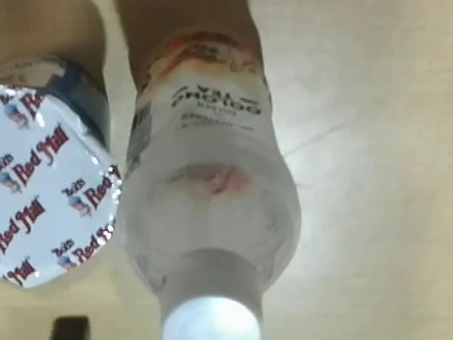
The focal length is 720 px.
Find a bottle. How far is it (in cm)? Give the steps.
Pixel: (215, 204)
Opposite edges: (121, 188), (300, 217)
Apparent size = √((300 − 121)² + (217 − 188)²) = 181 px
Physical size ≈ 6.3 cm
Depth = focal length × physical size / apparent size = 720 × 6.3 / 181 = 25.1 cm
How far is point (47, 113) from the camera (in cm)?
30.4
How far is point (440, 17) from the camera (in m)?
0.36
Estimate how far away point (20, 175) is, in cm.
32.1
